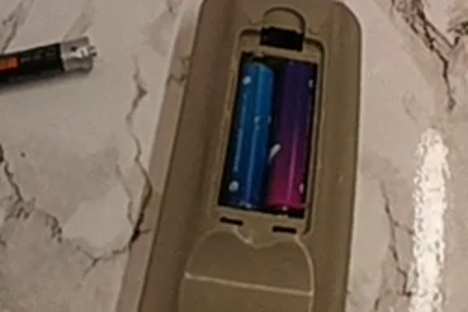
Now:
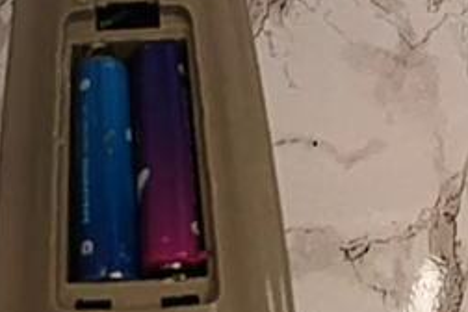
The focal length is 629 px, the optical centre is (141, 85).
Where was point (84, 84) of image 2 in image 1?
moved
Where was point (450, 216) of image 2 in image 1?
out of view
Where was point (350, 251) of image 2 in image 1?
out of view
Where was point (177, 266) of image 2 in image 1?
moved
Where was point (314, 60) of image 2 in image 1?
out of view
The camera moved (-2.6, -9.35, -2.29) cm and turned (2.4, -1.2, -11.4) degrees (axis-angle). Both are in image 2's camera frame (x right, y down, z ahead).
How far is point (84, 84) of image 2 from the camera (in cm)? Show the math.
Match in image 1: it moved, so can't triangulate
Estimated depth ≈ 11.1 cm
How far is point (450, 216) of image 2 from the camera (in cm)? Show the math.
Match in image 1: out of view, so can't triangulate
Estimated depth ≈ 24.8 cm
